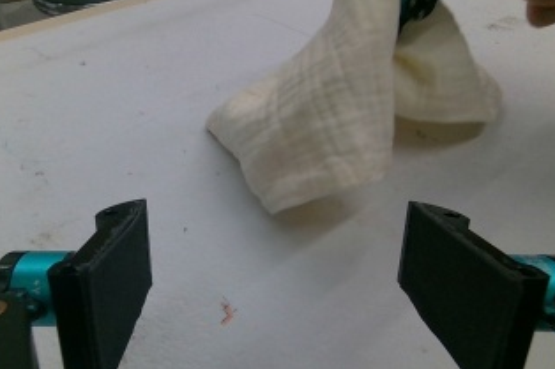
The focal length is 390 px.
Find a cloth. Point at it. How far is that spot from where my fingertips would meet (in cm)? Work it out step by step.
Where the fingertips would meet: at (271, 231), depth ≈ 11.4 cm
Cloth: at (304, 128), depth ≈ 19.4 cm
Ahead = object depth - fingertip depth = 19.4 - 11.4 = 8.0 cm
Right of the fingertips ≈ 2.4 cm
Down from the fingertips ≈ -4.7 cm
Total distance = √(ahead² + right² + down²) = √(8.0² + 2.4² + (-4.7)²) = 9.6 cm
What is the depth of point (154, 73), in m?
0.323
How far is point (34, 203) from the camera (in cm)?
22.2
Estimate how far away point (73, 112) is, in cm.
28.4
